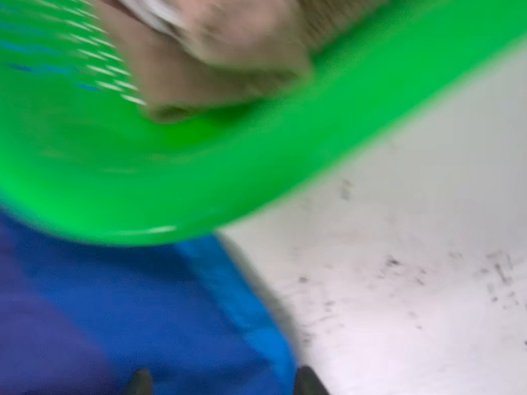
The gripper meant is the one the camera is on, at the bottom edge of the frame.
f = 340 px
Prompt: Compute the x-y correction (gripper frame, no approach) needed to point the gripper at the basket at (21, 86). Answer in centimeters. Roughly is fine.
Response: The gripper should go 6 centimeters to the left and 7 centimeters up.

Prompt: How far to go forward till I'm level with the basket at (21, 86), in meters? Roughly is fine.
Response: About 0.04 meters.

